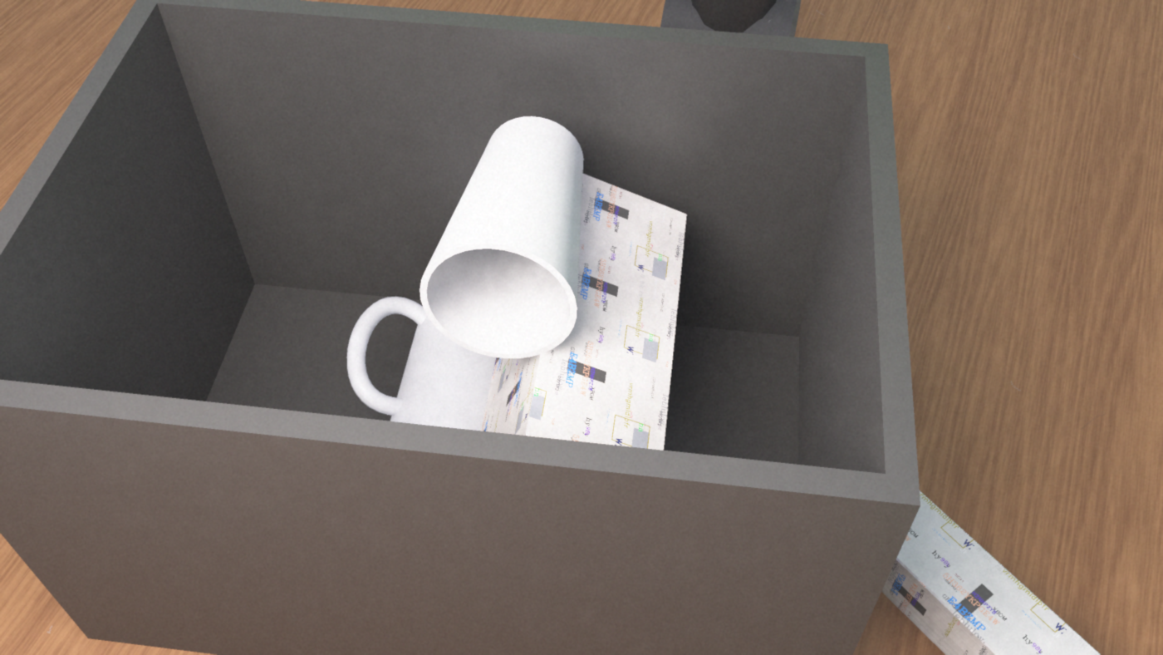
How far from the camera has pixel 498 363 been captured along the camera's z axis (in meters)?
0.612

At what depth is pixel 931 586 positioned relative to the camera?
0.563 metres

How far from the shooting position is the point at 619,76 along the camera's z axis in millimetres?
570

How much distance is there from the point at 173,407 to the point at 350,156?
260 mm

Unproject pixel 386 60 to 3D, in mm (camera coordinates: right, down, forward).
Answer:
(-101, -139, 581)

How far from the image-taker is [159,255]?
60.0 cm

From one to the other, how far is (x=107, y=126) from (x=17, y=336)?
0.379 ft

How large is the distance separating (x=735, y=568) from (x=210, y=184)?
396mm

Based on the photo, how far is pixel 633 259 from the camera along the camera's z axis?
22.61 inches

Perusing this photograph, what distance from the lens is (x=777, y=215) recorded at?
2.068ft

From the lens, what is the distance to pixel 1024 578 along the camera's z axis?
1.990ft

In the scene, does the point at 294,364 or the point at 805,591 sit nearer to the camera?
the point at 805,591

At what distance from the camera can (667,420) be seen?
0.670m

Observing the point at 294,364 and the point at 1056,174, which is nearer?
the point at 294,364

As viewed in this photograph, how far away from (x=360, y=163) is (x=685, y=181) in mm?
186

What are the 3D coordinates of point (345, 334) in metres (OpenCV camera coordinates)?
(-0.151, 0.004, 0.712)

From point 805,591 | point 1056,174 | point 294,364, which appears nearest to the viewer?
point 805,591

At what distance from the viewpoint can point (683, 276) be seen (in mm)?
680

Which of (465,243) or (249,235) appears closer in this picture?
(465,243)

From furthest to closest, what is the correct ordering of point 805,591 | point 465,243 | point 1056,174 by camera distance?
point 1056,174 > point 465,243 > point 805,591

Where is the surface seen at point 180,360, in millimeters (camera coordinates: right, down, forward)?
(-229, 19, 639)

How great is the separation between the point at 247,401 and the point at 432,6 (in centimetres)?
41.5

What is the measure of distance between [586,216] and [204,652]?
300 millimetres
